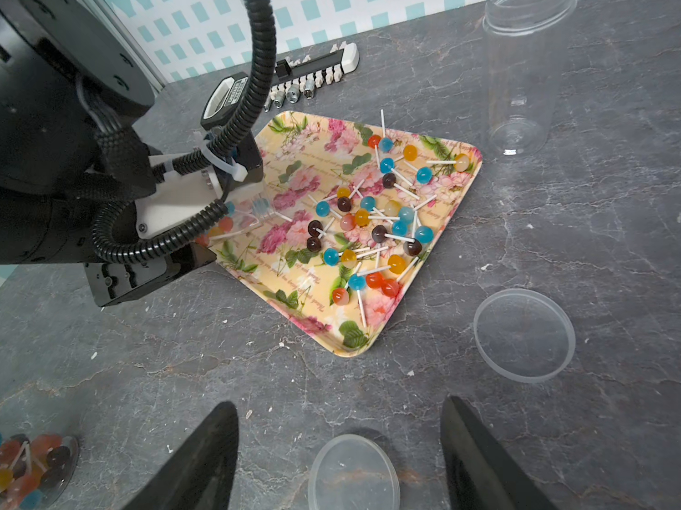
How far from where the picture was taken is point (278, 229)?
329 millimetres

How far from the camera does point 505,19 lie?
8.20 inches

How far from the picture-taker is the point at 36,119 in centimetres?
11.5

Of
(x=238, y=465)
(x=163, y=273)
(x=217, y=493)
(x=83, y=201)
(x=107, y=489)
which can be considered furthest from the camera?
(x=107, y=489)

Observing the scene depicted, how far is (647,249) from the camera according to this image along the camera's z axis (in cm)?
20.6

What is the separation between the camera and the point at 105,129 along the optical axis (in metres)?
0.127

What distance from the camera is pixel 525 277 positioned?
223 millimetres

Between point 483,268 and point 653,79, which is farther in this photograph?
point 653,79

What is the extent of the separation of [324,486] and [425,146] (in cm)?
28.4

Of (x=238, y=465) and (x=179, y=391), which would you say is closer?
(x=238, y=465)

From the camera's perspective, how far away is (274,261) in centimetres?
31.0

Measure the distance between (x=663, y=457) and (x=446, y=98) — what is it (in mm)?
330

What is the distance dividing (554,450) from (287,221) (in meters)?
0.273

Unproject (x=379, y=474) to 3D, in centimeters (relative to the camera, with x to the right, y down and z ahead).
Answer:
(2.4, 12.8, 19.3)

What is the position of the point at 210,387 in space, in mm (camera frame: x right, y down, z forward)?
(-115, 108, 267)

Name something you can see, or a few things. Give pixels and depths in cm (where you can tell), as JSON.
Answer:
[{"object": "candies", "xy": [372, 217], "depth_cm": 28.1}, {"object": "empty jar", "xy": [520, 71]}, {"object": "flowered tray", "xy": [283, 270], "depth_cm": 30.0}]

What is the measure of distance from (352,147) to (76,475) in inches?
15.82

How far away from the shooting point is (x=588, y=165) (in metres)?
0.250
